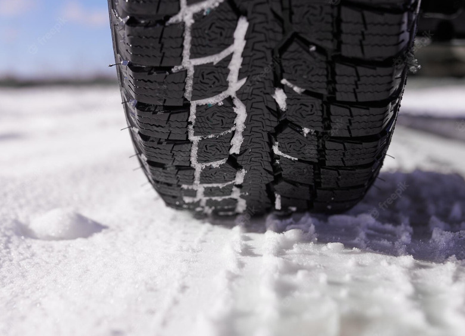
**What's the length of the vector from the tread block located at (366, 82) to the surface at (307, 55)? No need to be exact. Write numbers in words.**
four centimetres

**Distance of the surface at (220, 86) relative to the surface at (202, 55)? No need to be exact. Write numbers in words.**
two centimetres

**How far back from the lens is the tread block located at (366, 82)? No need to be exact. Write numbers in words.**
thirty-one centimetres

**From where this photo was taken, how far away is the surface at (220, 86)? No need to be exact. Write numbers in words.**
thirty-two centimetres

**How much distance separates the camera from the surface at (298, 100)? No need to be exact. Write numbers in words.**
thirty-two centimetres

